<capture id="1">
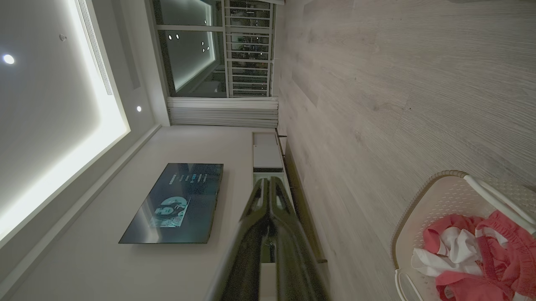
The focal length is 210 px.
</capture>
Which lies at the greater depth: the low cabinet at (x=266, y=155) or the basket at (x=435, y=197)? The low cabinet
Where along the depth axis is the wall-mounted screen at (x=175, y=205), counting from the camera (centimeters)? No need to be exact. About 185 cm
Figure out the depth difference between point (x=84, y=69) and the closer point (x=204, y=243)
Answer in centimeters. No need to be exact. About 122 cm
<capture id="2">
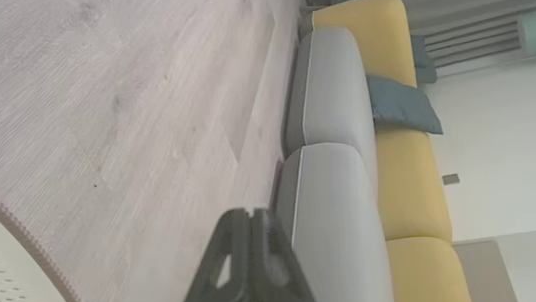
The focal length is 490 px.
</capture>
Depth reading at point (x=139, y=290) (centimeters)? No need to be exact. About 88 cm
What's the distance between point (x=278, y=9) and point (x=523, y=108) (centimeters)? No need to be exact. About 196 cm
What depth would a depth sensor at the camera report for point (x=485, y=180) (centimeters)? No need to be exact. About 295 cm
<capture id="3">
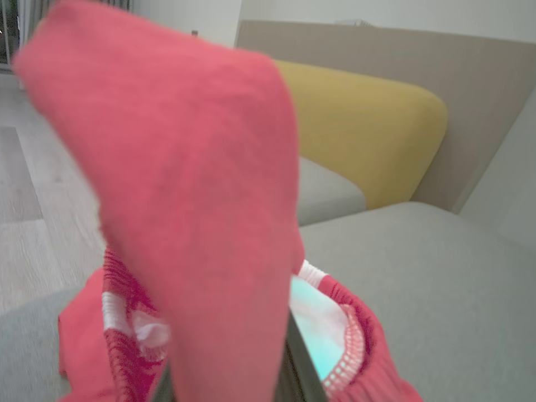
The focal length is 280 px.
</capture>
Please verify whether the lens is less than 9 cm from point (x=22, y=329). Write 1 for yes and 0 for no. 0
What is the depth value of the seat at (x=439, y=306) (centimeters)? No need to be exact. About 34 cm
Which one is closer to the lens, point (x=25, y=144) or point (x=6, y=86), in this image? Point (x=25, y=144)
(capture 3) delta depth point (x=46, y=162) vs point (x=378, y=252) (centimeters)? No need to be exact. About 78 cm
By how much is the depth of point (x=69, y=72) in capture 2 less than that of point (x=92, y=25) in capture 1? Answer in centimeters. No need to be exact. 185 cm
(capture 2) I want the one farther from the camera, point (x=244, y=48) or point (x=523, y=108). Point (x=523, y=108)
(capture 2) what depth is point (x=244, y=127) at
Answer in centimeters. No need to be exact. About 171 cm
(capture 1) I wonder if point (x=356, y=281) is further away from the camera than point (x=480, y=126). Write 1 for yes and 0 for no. 1
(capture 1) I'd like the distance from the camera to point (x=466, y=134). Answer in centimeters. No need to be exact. About 48 cm
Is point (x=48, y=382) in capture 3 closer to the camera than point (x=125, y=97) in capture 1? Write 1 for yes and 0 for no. 1
